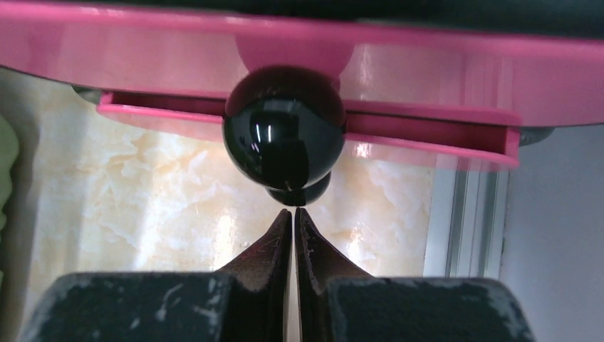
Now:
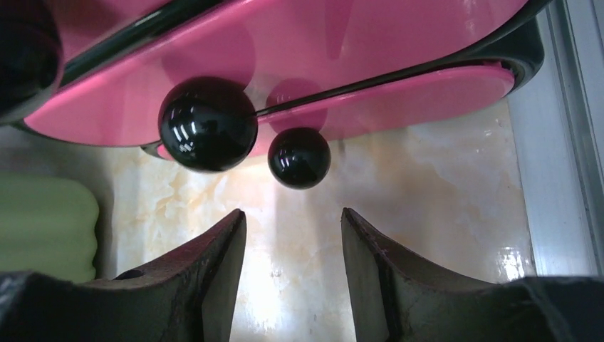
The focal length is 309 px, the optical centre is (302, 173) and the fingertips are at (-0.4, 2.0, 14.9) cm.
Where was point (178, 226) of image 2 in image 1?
[138, 187]
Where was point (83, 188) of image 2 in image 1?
[6, 122]
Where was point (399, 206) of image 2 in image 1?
[355, 210]
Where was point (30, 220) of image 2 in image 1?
out of view
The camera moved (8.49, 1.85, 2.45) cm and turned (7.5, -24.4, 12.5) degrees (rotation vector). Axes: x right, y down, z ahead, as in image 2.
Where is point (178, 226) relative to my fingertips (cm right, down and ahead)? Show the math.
In image 1: (138, 187)
Lens distortion: small
Without the rotation = (138, 187) rotated by (-7.5, 24.4, -12.5) degrees = (291, 243)
Disparity in x = 291 - 178 = 113 px
Pixels from centre = 291 - 302 = -11 px
Depth = (focal length × move right - pixels from centre × move ahead) / disparity = (309 × 8.49 - (-11) × 2.45) / 113 = (2623.41 - (-26.95)) / 113 = 2650.36 / 113 = 23.5 cm
Right of the camera = (x - centre x) × depth / focal length = (178 - 302) × 23.5 / 309 = -9.4 cm
Down from the camera = (y - centre y) × depth / focal length = (226 - 173) × 23.5 / 309 = 4.0 cm
From the fingertips = (right, down, depth) - fingertips = (-9.4, 4.0, 23.5) - (-0.4, 2.0, 14.9) = (-9.0, 2.0, 8.6) cm
Between the fingers? no
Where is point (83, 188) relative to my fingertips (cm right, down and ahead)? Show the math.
In image 1: (6, 122)
Lens distortion: small
Without the rotation = (6, 122) rotated by (-7.5, 24.4, -12.5) degrees = (194, 208)
Disparity in x = 194 - 83 = 111 px
Pixels from centre = 194 - 302 = -108 px
Depth = (focal length × move right - pixels from centre × move ahead) / disparity = (309 × 8.49 - (-108) × 2.45) / 111 = (2623.41 - (-264.6)) / 111 = 2888.01 / 111 = 26.0 cm
Right of the camera ≈ -18.7 cm
Down from the camera ≈ 1.3 cm
From the fingertips = (right, down, depth) - fingertips = (-18.7, 1.3, 26.0) - (-0.4, 2.0, 14.9) = (-18.3, -0.7, 11.1) cm
Between the fingers? no
